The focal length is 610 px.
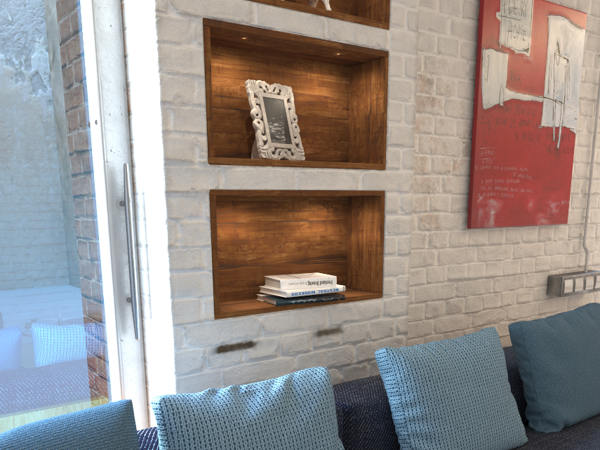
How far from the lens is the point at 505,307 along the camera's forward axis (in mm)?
2922

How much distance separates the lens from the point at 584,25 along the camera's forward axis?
3.09m

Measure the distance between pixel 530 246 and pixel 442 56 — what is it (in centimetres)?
103

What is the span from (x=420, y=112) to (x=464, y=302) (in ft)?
2.76

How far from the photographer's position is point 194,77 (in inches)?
68.6

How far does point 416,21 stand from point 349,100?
12.8 inches

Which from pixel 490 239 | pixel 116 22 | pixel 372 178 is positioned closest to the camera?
pixel 116 22

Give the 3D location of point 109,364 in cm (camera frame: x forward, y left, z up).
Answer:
(187, 60, -43)

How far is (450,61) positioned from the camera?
2.61 m

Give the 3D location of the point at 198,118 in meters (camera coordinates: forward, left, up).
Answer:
(1.75, 0.28, 0.28)

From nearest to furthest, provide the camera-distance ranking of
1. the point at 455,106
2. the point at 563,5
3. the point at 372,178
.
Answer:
the point at 372,178, the point at 455,106, the point at 563,5

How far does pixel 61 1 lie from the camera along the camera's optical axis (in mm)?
1804

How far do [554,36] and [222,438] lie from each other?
2.44m

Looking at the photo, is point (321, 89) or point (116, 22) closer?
point (116, 22)

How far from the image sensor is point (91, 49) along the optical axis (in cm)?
182

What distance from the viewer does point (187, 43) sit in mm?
1729

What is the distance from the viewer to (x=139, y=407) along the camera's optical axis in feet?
6.10

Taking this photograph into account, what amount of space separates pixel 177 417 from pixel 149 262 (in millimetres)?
591

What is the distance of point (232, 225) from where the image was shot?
6.61 ft

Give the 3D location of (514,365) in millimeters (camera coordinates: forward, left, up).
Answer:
(2258, -804, -521)

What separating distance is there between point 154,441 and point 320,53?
1.31 meters

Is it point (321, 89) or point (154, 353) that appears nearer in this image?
point (154, 353)
